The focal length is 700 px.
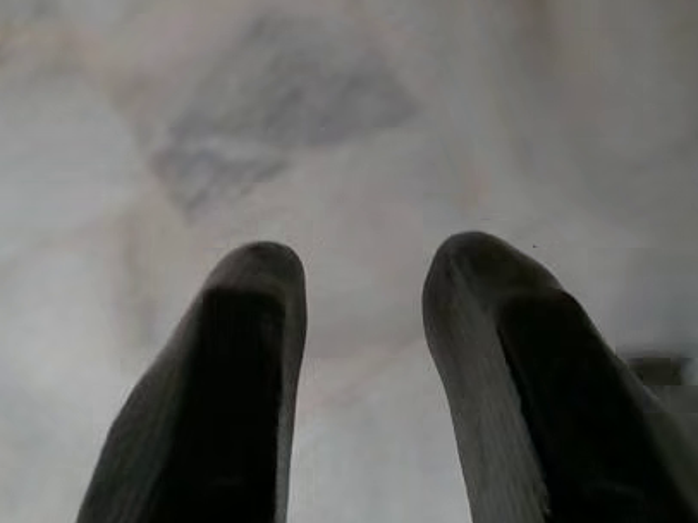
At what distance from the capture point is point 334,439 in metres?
0.673

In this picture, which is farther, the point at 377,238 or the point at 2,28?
the point at 2,28

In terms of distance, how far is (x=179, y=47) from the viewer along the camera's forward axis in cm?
71.5

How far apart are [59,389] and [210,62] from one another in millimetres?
378

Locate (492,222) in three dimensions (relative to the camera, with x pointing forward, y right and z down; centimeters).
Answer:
(64.1, 13.0, -3.5)

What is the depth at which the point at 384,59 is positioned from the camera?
66.0cm

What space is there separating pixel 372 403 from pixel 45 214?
40.1 centimetres

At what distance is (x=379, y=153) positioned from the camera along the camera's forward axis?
0.656 metres

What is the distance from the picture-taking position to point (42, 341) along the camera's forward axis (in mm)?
736

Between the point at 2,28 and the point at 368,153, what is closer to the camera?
the point at 368,153

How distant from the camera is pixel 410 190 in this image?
651 mm

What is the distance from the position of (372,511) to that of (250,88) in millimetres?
425

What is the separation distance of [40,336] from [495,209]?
490mm

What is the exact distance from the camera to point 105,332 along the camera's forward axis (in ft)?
2.354

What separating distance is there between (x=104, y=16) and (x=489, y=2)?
411mm

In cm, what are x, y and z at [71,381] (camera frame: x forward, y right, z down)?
(72.8, -29.2, 12.6)

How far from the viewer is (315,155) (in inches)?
26.27

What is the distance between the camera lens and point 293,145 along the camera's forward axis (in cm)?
67.2

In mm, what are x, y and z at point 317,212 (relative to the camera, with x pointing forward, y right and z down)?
(666, -31, -47)

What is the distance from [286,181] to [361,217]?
3.24 inches
